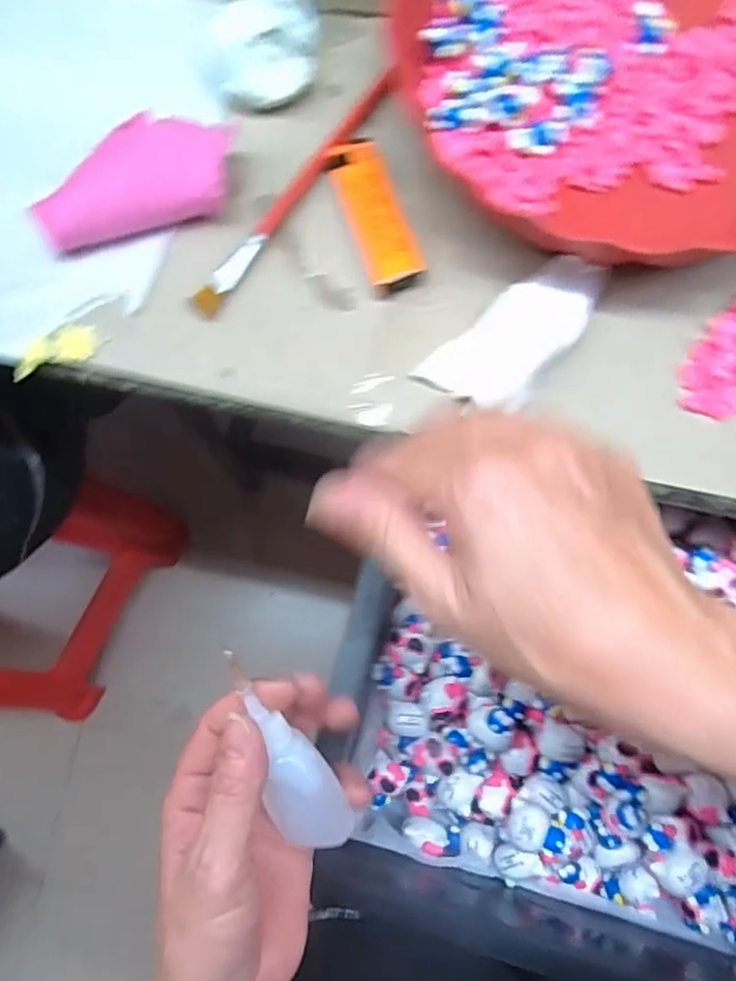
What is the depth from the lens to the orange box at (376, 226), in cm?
31.7
